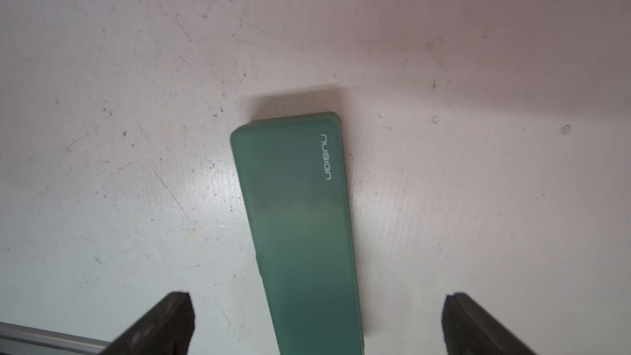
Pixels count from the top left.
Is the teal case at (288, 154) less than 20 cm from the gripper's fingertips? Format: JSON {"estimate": true}
